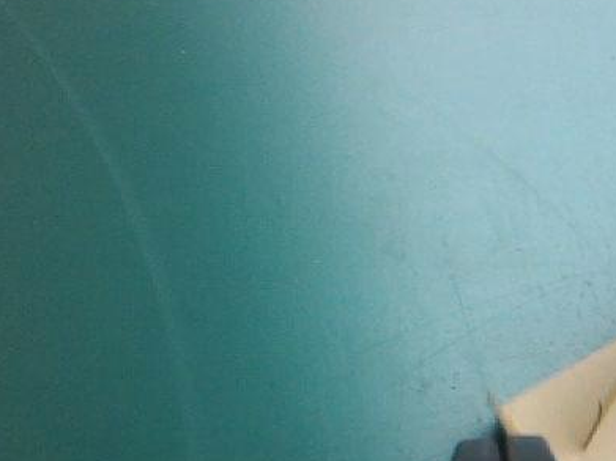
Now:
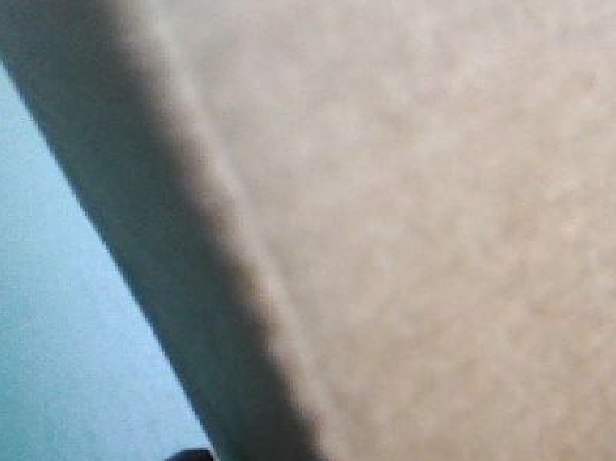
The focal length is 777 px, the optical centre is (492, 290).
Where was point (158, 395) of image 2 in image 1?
out of view
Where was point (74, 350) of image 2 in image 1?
[560, 137]
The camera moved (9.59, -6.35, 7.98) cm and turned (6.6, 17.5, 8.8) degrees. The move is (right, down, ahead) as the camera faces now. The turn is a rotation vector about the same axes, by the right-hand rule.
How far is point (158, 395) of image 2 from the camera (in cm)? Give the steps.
In image 1: out of view, so can't triangulate
Depth by eye ~ 40.1 cm
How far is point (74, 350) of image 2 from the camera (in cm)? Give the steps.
In image 1: (560, 137)
Lens distortion: small
Without the rotation = (560, 137) rotated by (-6.6, -17.5, -8.8) degrees = (303, 236)
Shift in x = 303 - 74 = 229 px
Pixels from centre = 303 - 492 = -189 px
Depth = (focal length * move right - pixels from centre * move ahead) / shift = (777 * 9.59 - (-189) * 7.98) / 229 = (7451.43 - (-1508.22)) / 229 = 8959.65 / 229 = 39.1 cm
